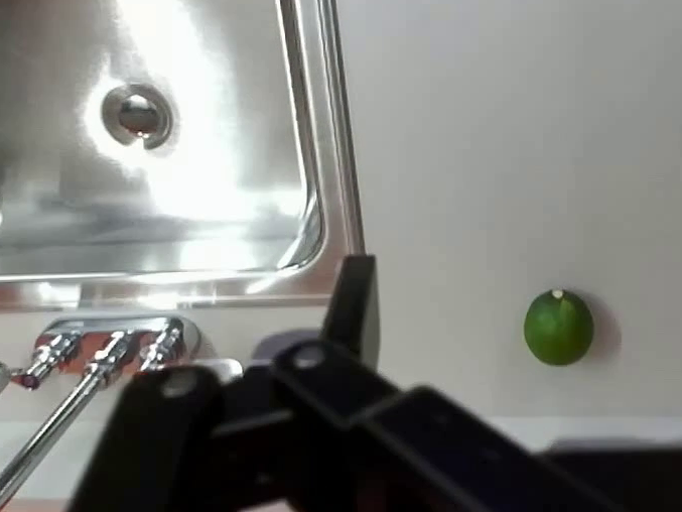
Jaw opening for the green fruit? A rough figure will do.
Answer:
61 mm
